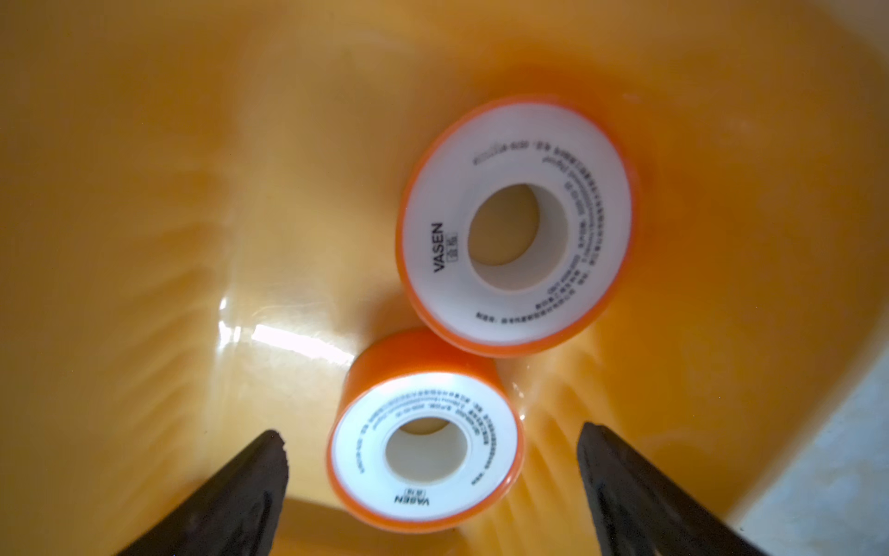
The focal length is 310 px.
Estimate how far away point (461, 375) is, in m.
0.109
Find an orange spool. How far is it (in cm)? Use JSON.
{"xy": [409, 481], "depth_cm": 12.3}
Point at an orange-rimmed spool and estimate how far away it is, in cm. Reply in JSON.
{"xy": [507, 309], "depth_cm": 10.7}
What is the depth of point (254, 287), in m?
0.116
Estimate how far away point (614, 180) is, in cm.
9.8
